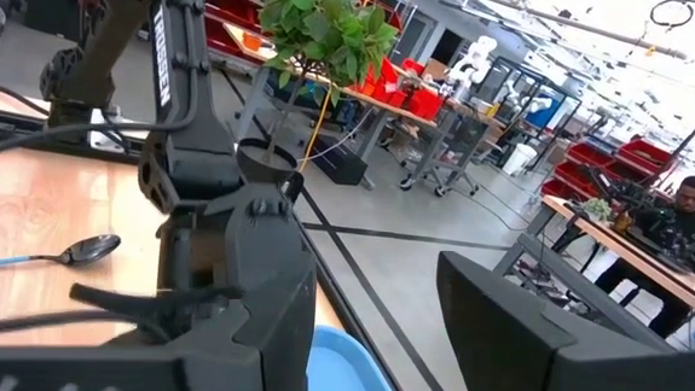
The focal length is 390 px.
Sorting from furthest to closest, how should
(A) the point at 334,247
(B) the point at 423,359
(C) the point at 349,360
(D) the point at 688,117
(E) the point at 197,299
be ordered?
1. (D) the point at 688,117
2. (A) the point at 334,247
3. (B) the point at 423,359
4. (C) the point at 349,360
5. (E) the point at 197,299

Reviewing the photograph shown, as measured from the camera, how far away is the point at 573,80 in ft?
16.080

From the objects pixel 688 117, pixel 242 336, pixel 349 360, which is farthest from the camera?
pixel 688 117

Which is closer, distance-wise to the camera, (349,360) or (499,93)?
(349,360)

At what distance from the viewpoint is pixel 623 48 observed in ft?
14.963

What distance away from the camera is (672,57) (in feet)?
14.017

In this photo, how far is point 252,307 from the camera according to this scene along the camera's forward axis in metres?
0.071

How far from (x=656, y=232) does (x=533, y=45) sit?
354.2cm

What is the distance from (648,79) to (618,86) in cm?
28.2

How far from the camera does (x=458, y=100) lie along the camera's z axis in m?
4.087

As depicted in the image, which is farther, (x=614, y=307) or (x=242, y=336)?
(x=614, y=307)

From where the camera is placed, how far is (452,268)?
0.310 feet

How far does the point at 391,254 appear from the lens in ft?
9.024

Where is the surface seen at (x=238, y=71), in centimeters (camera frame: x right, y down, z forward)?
(-134.4, -152.7, 476.9)

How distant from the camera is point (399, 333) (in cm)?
203.4

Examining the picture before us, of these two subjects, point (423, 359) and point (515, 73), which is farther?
point (515, 73)

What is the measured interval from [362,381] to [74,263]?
15.03 inches

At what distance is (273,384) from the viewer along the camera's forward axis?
2.50 inches

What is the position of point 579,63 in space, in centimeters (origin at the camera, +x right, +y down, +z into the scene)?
(286.2, -163.5, 485.5)

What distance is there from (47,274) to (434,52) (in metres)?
5.797

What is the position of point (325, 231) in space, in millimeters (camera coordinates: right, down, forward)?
(-149, 240, 2624)

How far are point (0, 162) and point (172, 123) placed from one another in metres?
0.421

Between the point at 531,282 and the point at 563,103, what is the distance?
298.2cm
